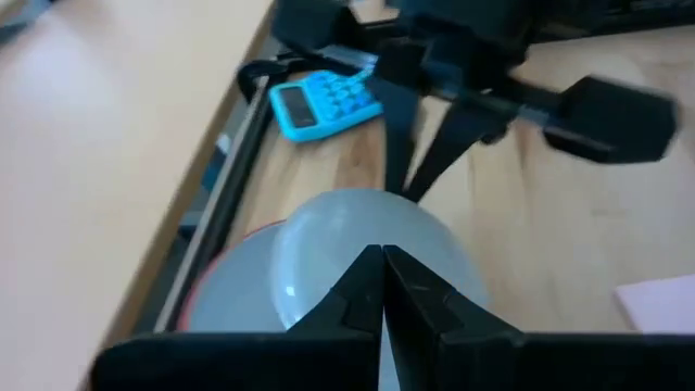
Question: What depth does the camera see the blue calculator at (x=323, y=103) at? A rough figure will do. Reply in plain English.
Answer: From where the picture was taken, the blue calculator at (x=323, y=103) is about 42cm away.

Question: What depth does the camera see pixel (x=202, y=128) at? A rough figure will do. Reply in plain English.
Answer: From where the picture was taken, pixel (x=202, y=128) is about 47cm away.

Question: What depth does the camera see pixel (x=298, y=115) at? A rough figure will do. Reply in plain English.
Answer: From where the picture was taken, pixel (x=298, y=115) is about 41cm away.

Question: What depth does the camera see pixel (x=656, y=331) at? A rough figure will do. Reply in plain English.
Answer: From where the picture was taken, pixel (x=656, y=331) is about 23cm away.

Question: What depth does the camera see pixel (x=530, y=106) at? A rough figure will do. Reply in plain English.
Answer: From where the picture was taken, pixel (x=530, y=106) is about 16cm away.

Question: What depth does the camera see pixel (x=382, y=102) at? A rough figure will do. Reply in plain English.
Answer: From where the picture was taken, pixel (x=382, y=102) is about 18cm away.

